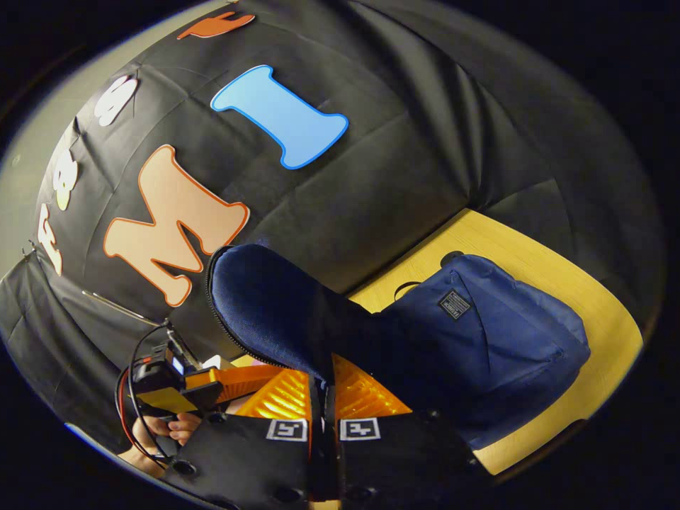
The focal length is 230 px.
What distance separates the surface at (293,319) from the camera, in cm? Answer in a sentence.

The estimated depth of the surface at (293,319) from the camera is 12.3 centimeters.

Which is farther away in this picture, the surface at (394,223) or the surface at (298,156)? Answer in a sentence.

Of the two, the surface at (394,223) and the surface at (298,156), the farther is the surface at (394,223).

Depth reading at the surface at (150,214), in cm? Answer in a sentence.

The z-distance from the camera to the surface at (150,214) is 38.8 centimeters.

